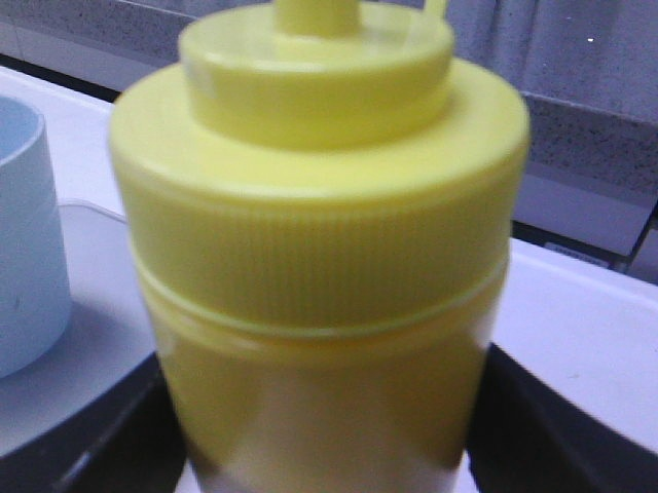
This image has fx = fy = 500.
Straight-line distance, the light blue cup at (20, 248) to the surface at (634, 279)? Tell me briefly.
My estimate is 12.6 inches.
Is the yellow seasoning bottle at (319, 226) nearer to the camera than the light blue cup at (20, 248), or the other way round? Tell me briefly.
The yellow seasoning bottle, it seems.
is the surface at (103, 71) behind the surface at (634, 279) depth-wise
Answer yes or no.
yes
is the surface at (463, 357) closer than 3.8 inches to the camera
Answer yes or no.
yes
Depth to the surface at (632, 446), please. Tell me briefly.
Depth: 2.8 inches.
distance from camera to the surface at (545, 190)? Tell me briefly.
The camera is 12.6 inches from the surface at (545, 190).
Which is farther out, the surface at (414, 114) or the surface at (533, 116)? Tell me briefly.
The surface at (533, 116), by depth.
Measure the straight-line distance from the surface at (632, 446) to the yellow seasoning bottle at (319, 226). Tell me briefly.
2.2 inches
